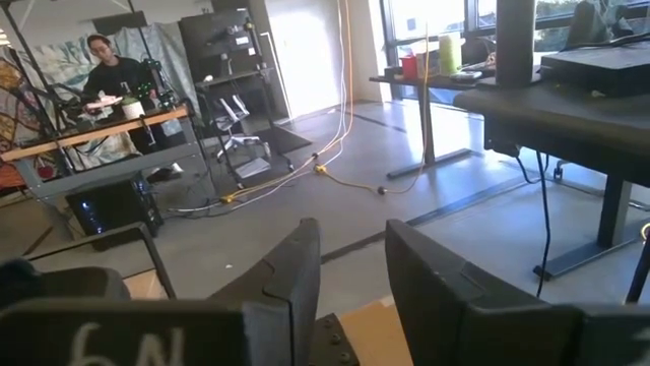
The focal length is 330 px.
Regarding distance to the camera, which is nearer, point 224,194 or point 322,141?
point 224,194

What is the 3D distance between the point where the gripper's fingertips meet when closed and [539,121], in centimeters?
36.4

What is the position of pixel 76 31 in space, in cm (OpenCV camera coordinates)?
(-284.9, -173.3, 376.4)

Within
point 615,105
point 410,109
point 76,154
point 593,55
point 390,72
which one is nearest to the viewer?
point 615,105

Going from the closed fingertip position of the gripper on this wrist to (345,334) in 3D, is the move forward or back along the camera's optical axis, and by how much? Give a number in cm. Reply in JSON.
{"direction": "forward", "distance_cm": 18.6}

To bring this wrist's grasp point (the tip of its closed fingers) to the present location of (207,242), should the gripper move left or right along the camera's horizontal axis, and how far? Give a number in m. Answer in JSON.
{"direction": "left", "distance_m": 0.819}

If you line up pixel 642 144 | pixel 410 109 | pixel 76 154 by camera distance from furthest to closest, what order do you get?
pixel 410 109 → pixel 76 154 → pixel 642 144

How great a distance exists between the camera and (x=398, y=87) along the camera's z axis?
191.19 inches

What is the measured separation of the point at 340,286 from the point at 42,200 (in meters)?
2.39

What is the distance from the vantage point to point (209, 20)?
266.8cm

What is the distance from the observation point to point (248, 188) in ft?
9.73

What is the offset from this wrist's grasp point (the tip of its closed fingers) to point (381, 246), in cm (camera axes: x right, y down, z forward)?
(31.5, 34.8, 174.6)

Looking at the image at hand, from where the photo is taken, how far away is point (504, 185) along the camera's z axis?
2195 millimetres

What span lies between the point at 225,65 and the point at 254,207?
1.27m

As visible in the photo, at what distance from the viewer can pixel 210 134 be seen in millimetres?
3237

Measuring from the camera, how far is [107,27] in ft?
11.97

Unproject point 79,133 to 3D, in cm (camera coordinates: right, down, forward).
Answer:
(-179.5, -35.0, 240.2)

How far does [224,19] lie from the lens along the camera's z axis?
2.67m

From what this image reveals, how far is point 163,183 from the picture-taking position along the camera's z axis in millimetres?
2816

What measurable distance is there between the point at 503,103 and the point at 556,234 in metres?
1.58

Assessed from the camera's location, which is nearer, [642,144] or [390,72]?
[642,144]

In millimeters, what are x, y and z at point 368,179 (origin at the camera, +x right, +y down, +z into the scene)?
(367, -16, 2718)

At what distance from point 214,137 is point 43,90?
1.46 metres

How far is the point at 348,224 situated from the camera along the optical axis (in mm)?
2144

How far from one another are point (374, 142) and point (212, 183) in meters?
1.69

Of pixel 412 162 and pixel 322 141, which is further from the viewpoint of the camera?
pixel 322 141

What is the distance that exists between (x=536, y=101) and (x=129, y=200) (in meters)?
2.67
